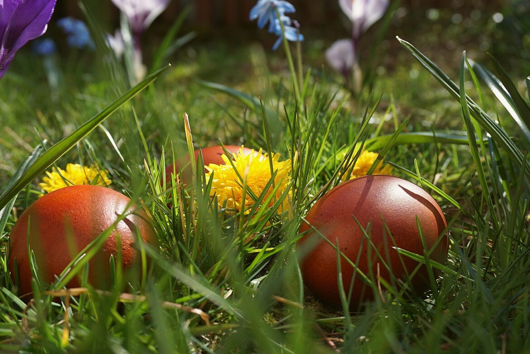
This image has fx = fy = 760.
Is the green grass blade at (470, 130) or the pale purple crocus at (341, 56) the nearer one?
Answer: That's the green grass blade.
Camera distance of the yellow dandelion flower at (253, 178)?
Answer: It's roughly 307 millimeters from the lens.
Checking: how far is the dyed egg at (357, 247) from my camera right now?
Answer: I'd estimate 278 millimeters.
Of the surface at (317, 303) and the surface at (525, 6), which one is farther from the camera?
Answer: The surface at (525, 6) is more distant.
